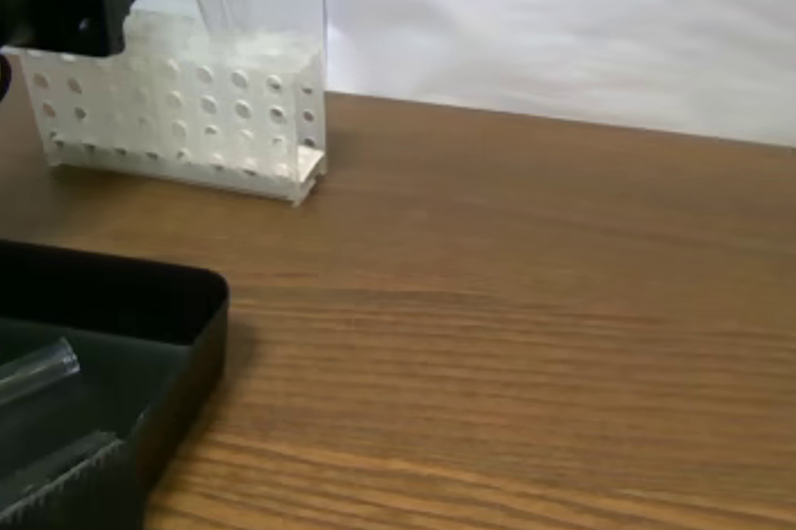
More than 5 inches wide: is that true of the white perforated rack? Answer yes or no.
No.

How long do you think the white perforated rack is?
7.5 inches.

